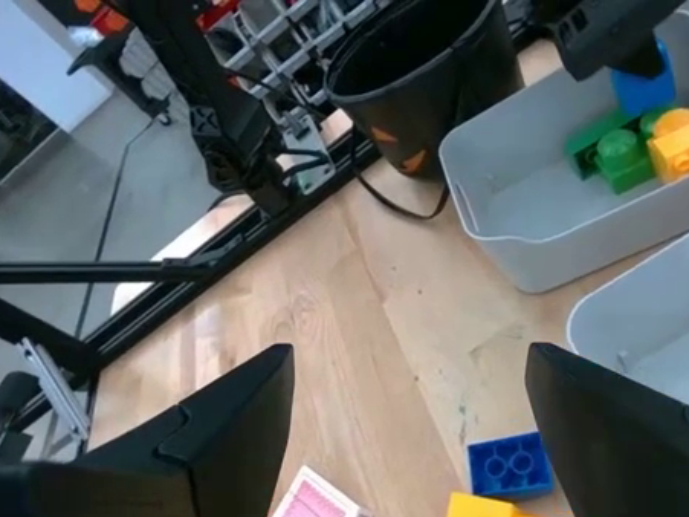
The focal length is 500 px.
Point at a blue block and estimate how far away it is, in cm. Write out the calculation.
Location: (509, 468)
Edges: (503, 439), (514, 499)
Span in the image = sqrt((514 - 503)^2 + (499 - 439)^2) = 61 px
True span: about 3.4 cm
Depth = focal length * true span / span in the image = 500 * 3.4 / 61 = 27.9 cm
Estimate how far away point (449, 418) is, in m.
0.355
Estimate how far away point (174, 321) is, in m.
0.659
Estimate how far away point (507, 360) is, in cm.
35.6
